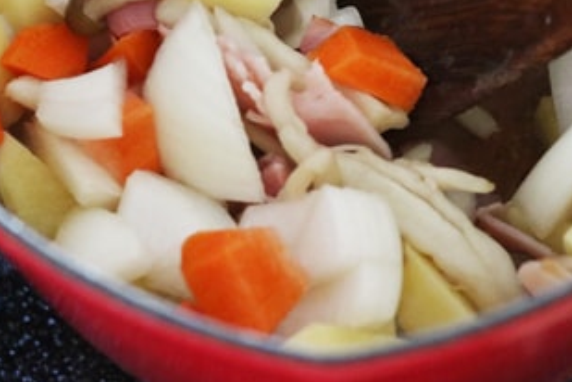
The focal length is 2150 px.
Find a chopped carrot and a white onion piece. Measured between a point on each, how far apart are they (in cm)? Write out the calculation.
Chopped carrot: at (243, 277), depth ≈ 37.2 cm
White onion piece: at (200, 114), depth ≈ 40.2 cm
Offset across the image ≈ 2.8 cm
Depth offset = 40.2 - 37.2 = 3.0 cm
Straight-line distance = √(offset across the image² + depth offset²) = √(2.8² + 3.0²) = 4.1 cm
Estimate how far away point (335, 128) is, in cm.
41.2
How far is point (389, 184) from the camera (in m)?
0.40
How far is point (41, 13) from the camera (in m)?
0.43
